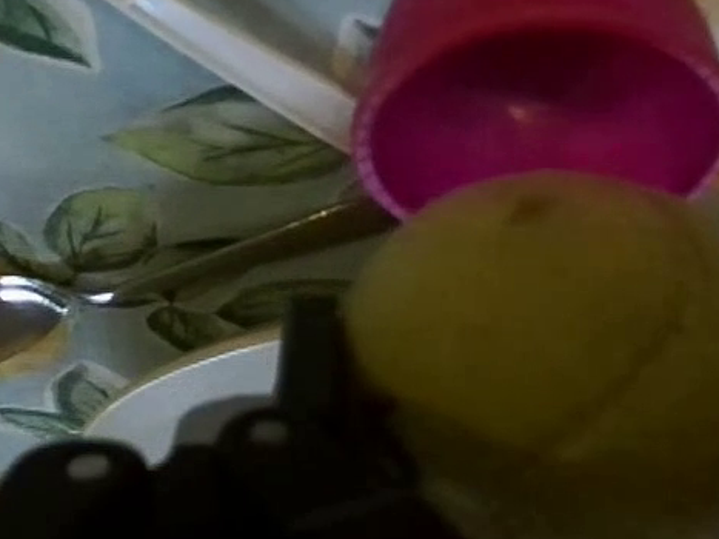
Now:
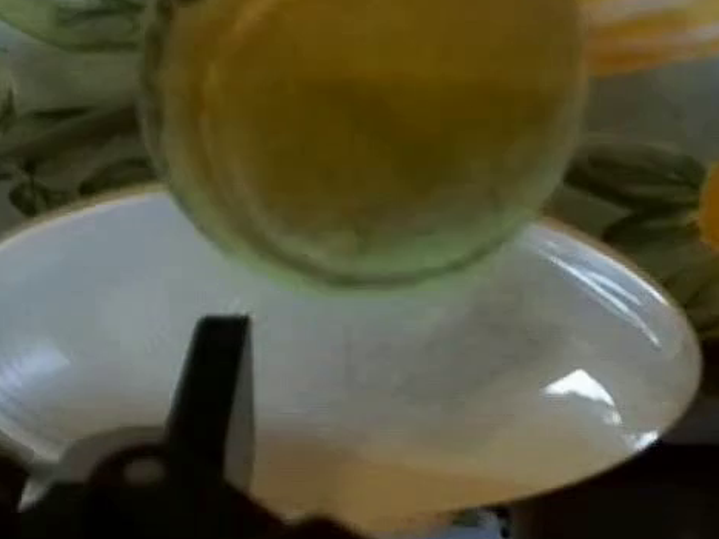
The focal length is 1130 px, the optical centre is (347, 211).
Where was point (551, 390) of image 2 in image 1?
hidden
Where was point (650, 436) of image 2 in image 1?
out of view
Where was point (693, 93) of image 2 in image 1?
out of view
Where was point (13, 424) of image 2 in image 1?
hidden
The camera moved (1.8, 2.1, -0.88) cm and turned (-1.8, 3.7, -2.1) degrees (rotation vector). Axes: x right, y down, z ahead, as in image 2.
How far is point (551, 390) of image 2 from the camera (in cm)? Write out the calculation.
Same point in image 1: hidden, so can't triangulate
Estimated depth ≈ 35.3 cm
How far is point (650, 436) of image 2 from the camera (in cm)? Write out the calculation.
Same point in image 1: out of view, so can't triangulate
Estimated depth ≈ 33.9 cm
